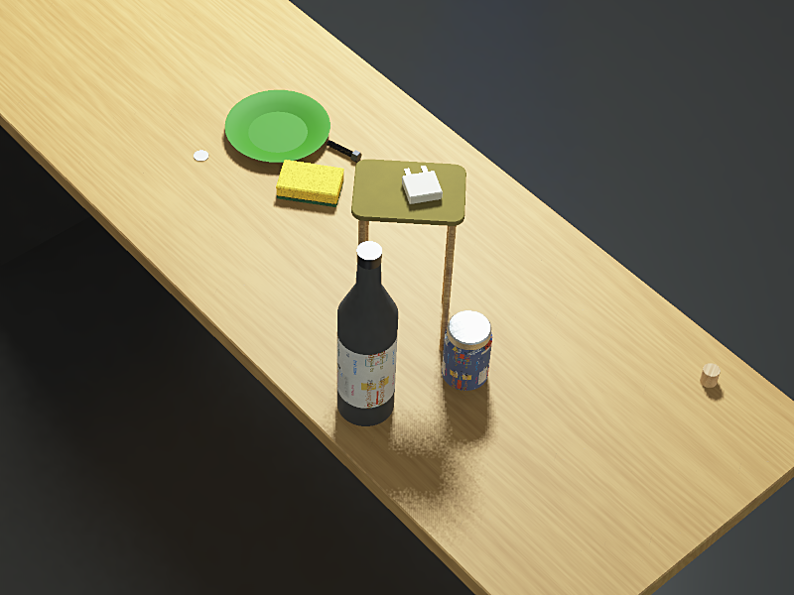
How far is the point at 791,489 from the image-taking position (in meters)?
2.81

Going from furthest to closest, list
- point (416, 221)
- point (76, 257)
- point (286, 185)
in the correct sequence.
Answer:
point (76, 257) > point (286, 185) > point (416, 221)

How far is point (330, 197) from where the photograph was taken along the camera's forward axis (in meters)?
2.35

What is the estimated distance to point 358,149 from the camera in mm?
2449

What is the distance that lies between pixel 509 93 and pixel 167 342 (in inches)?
38.32

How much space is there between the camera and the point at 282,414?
113.49 inches

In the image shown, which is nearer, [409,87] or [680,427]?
[680,427]

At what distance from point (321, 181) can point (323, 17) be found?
52.21 inches

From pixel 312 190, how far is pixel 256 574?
0.70 m

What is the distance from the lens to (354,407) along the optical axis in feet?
6.83

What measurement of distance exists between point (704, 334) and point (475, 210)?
0.39 m

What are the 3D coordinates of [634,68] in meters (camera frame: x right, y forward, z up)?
(0.521, 3.524, 0.502)

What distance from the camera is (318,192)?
235.0 cm

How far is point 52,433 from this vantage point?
283.9 cm

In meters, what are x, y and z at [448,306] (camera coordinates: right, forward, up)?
(0.068, 2.126, -0.012)

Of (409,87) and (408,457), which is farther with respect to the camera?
(409,87)

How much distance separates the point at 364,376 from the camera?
2.03 m
